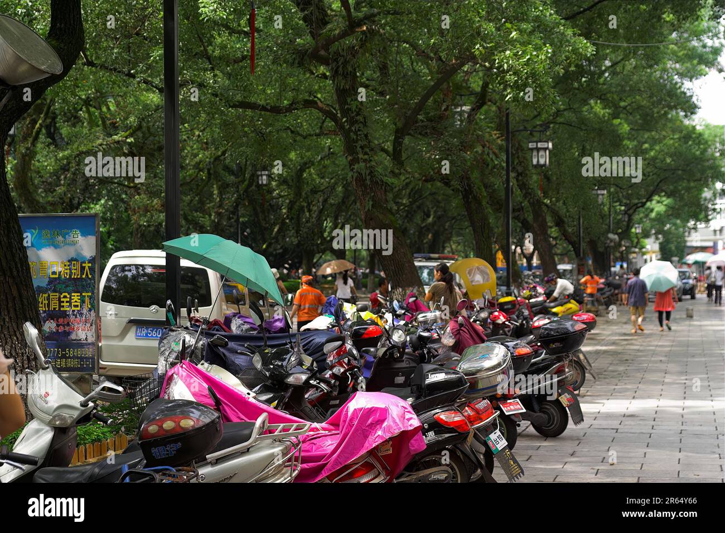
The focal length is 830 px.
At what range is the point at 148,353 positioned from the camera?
37.0ft

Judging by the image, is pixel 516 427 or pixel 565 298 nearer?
pixel 516 427

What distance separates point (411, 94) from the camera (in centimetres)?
1748

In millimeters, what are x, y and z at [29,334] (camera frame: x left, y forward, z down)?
(1721, 4312, 351)

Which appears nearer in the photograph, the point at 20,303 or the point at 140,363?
the point at 20,303

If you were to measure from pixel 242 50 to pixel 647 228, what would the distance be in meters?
60.0

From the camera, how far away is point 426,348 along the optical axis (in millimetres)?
8102

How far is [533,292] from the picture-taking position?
1873 cm

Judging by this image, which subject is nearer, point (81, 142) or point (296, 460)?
point (296, 460)

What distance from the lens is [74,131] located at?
27.0 meters

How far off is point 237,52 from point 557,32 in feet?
19.8

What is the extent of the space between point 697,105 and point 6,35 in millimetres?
31733

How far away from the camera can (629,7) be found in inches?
742

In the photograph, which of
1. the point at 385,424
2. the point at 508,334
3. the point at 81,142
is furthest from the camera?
the point at 81,142

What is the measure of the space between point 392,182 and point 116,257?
5310mm

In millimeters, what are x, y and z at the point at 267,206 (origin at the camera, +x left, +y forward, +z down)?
(4210, 36969, -2642)

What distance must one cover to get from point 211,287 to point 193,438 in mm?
8125

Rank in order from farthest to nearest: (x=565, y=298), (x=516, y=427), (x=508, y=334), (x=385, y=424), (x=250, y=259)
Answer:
(x=565, y=298)
(x=508, y=334)
(x=516, y=427)
(x=250, y=259)
(x=385, y=424)

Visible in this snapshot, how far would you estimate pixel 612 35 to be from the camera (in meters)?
19.7

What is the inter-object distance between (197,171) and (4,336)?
2236 cm

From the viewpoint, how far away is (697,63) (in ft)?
118

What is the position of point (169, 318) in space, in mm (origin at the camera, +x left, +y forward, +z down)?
(1733, 7488, 470)

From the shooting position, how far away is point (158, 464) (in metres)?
3.98
